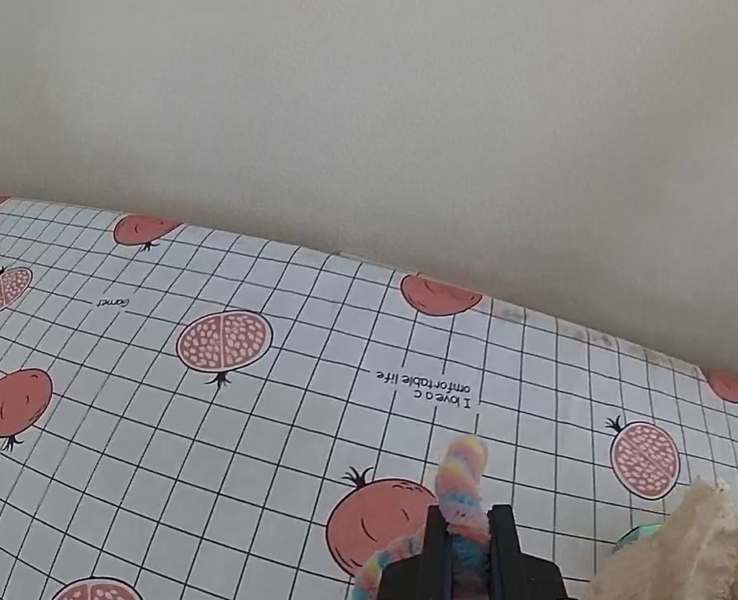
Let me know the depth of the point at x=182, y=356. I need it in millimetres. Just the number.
334
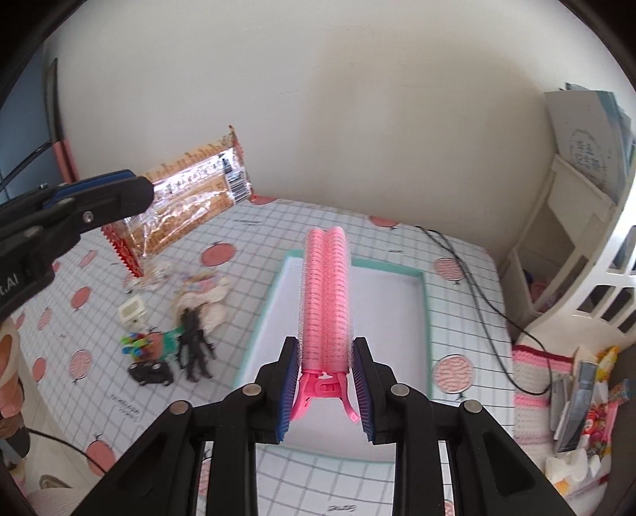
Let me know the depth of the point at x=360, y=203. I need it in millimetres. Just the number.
551
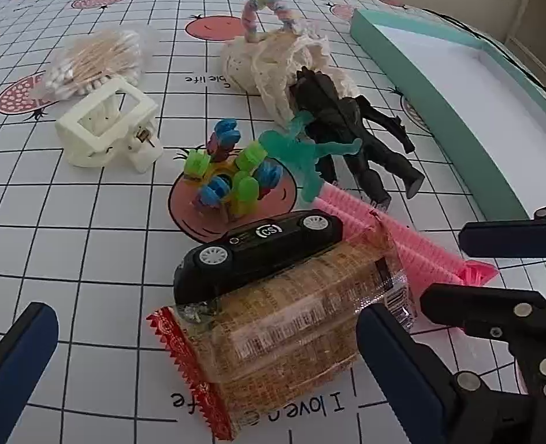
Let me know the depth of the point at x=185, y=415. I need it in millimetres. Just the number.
118
